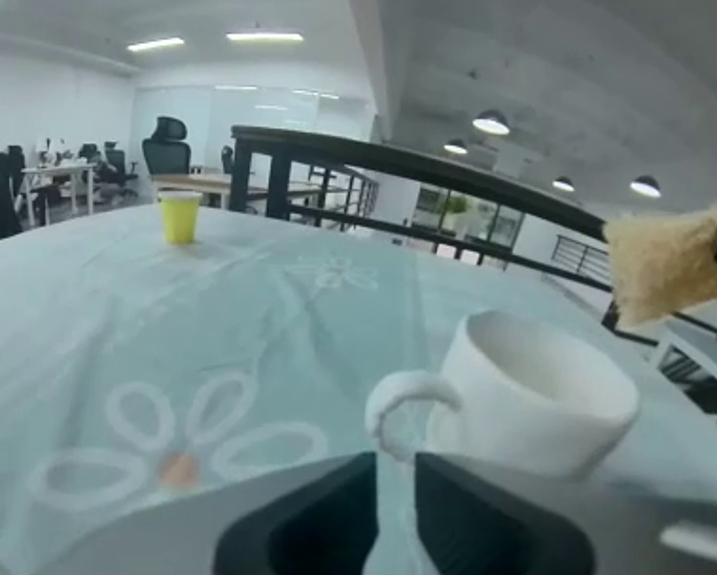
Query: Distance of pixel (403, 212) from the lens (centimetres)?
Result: 613.3 cm
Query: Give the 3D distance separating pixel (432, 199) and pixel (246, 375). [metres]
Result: 6.458 m
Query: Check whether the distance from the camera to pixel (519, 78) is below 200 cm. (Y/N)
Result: N
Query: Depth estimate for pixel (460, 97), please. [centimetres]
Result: 443.8 cm
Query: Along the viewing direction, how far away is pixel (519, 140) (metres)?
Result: 4.842 m
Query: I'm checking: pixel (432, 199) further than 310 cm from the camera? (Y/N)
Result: Y
